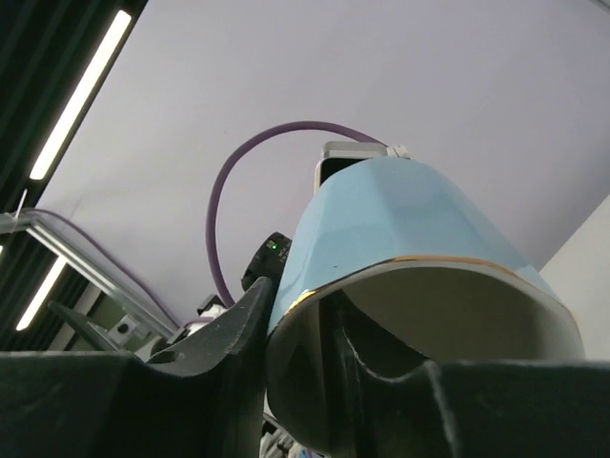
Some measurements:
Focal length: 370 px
<question>How far does pixel (335, 313) lie from the point of view of this shot? Tell me briefly.</question>
<answer>103 mm from the camera.</answer>
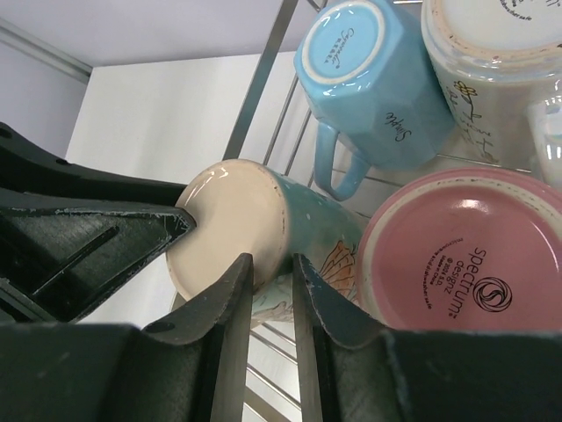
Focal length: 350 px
<question>How far does pixel (487, 229) lie from the point of view of this shot? Tell me briefly.</question>
<answer>123 mm from the camera.</answer>
